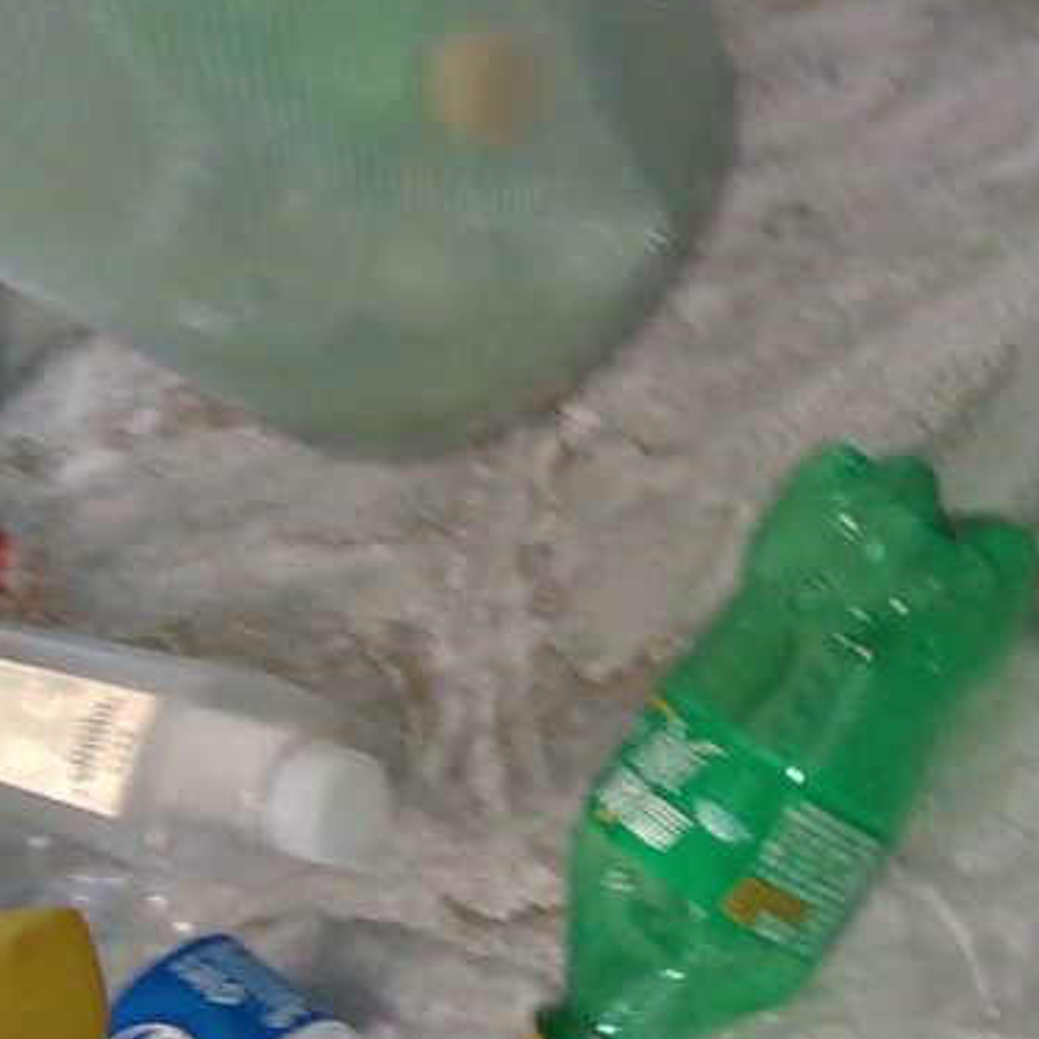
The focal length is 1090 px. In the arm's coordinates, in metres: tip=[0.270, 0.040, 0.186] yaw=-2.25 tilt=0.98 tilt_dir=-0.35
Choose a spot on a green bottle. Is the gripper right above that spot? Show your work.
Green bottle: at (776, 768)
Spot straight below the gripper: (988, 1024)
Gap right in the picture ~ -0.023 m
Gap up in the picture ~ 0.044 m
Picture right, in the arm's axes = (cos(yaw), sin(yaw)) = (cos(-2.25), sin(-2.25)) = (-0.628, -0.778)
Picture up, in the arm's axes = (-sin(yaw), cos(yaw)) = (0.778, -0.628)
Move = gap right * picture right + gap up * picture up = -0.023 * (-0.628, -0.778) + 0.044 * (0.778, -0.628) = (0.049, -0.010) m
New position = tip + move = (0.270, 0.040) + (0.049, -0.010) = (0.319, 0.030) m
Length of the move = sqrt(0.049**2 + (-0.010)**2) = 0.050 m
Lined up (within 0.02 m)? 0.050 >= 0.02, so no
